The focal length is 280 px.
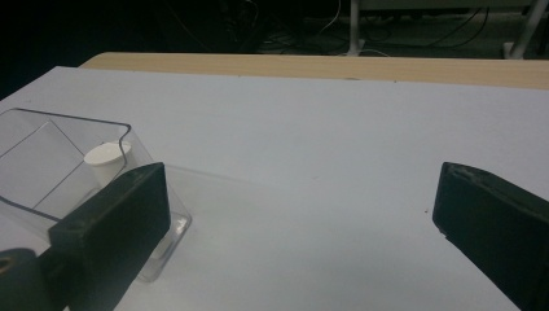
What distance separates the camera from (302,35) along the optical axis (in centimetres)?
162.9

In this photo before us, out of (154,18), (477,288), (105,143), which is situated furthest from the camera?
(154,18)

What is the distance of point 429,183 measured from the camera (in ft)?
0.727

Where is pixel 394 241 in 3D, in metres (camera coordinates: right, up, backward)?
(0.083, -0.060, -0.194)

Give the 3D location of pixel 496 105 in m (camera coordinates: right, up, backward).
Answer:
(0.212, 0.047, -0.266)

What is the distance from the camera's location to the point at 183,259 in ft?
0.697

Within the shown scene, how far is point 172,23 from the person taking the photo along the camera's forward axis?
1.447 m

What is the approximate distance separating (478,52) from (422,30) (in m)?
0.367

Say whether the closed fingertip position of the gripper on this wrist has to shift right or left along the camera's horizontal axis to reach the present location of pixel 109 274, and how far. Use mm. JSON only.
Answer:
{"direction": "left", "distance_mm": 45}

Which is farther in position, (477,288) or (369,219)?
(369,219)

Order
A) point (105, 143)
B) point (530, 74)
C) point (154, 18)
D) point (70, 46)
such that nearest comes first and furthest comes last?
point (105, 143) → point (530, 74) → point (70, 46) → point (154, 18)

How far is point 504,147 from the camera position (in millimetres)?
233

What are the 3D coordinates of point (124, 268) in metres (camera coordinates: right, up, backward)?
(-0.036, -0.027, -0.067)

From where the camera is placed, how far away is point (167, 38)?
151.4 cm

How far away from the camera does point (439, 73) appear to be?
349 millimetres

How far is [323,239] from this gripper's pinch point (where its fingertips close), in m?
0.111

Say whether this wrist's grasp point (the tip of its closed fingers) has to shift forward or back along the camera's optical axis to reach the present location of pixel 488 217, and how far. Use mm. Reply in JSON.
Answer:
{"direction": "back", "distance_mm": 45}

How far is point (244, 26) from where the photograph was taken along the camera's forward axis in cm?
182.0

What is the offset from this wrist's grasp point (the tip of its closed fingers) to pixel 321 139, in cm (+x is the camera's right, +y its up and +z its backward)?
(3.8, 2.2, -16.3)

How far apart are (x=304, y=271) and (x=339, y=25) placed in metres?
1.878

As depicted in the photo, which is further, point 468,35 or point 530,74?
point 468,35

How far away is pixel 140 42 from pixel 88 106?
3.949 feet

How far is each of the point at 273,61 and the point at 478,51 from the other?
1515 mm

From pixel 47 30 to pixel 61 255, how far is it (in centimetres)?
139.8

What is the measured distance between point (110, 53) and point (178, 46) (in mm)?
1041

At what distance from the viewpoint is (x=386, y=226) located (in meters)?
0.203

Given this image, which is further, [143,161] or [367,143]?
[367,143]
